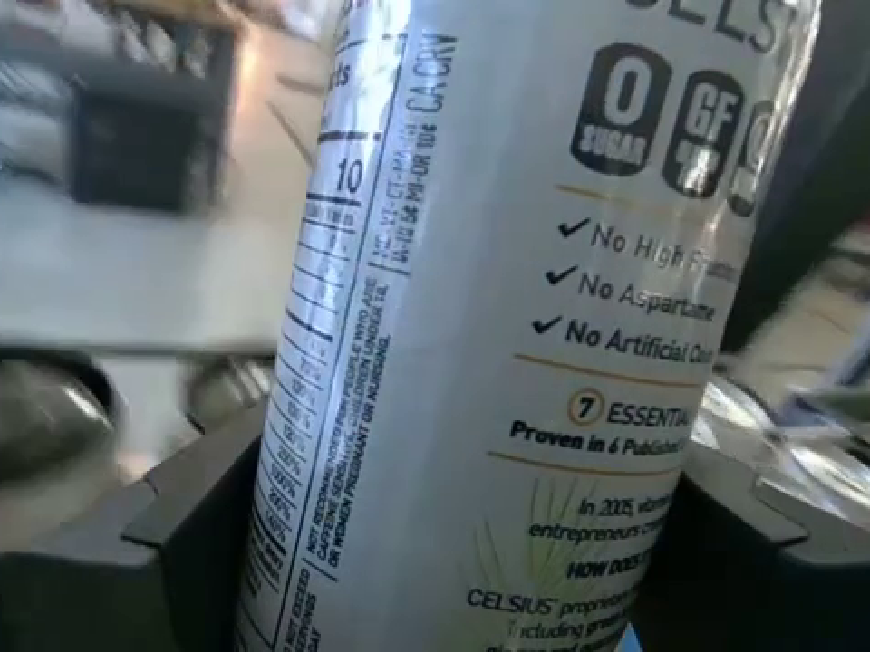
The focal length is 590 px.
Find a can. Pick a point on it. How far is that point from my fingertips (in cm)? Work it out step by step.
Where the fingertips would meet: at (437, 433), depth ≈ 11.0 cm
Can: at (550, 134), depth ≈ 5.9 cm
Ahead = object depth − fingertip depth = 5.9 − 11.0 = -5.1 cm
Right of the fingertips ≈ 0.7 cm
Down from the fingertips ≈ -3.9 cm
Total distance = √(ahead² + right² + down²) = √((-5.1)² + 0.7² + (-3.9)²) = 6.5 cm
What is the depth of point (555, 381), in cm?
6.1
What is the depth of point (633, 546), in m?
0.07
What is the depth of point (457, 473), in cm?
6.3
